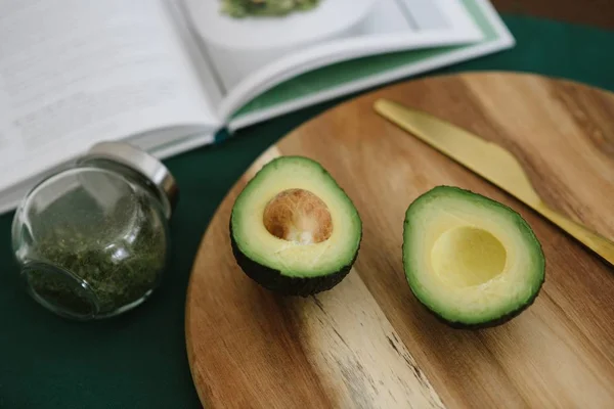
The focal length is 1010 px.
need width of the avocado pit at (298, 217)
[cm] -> 3.1 centimetres.
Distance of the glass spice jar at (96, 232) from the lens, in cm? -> 47.4 centimetres.
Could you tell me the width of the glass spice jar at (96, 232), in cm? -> 7.3 centimetres.
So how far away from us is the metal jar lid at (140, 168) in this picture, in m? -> 0.502 metres.
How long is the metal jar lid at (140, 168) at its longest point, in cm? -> 4.8 centimetres.
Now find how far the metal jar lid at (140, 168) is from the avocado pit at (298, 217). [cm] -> 9.8 centimetres.
